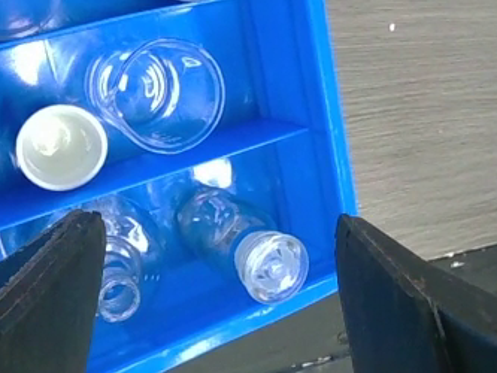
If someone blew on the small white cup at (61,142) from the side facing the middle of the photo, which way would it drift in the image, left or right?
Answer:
Left
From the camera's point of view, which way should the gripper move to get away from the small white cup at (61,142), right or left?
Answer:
Right
